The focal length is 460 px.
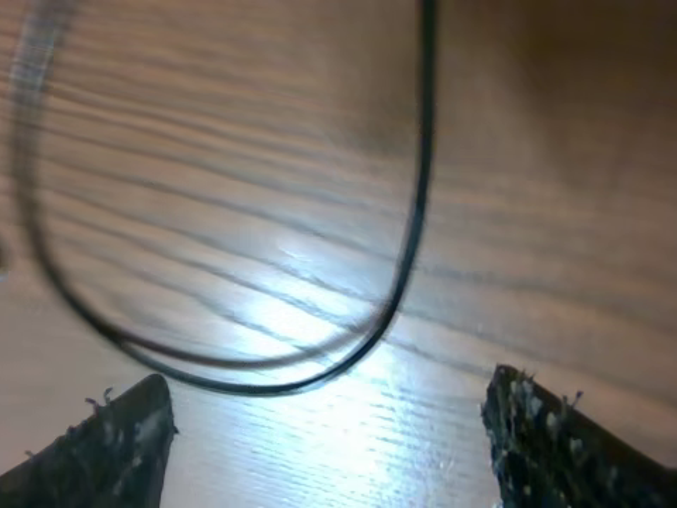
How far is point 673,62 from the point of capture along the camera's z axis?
133mm

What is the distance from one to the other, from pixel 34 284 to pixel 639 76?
0.797 ft

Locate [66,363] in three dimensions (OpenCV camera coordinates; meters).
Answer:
(-0.128, 0.052, 0.210)

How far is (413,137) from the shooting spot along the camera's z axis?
0.15 m

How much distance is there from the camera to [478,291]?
164 mm

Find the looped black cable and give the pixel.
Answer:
(421,168)

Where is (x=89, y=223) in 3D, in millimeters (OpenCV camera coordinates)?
(-103, -13, 184)

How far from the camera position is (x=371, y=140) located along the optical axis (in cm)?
15.5

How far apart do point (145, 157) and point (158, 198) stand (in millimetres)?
16

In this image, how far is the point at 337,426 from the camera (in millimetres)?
193

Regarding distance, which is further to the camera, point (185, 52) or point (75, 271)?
point (75, 271)

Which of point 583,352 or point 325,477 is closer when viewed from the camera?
point 583,352

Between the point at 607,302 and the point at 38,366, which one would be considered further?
the point at 38,366

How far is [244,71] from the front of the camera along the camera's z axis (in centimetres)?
15.5

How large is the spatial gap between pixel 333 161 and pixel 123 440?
113 millimetres

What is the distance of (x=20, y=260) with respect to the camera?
19.7 cm

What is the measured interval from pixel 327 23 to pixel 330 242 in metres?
0.07

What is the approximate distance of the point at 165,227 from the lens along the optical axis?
179 mm
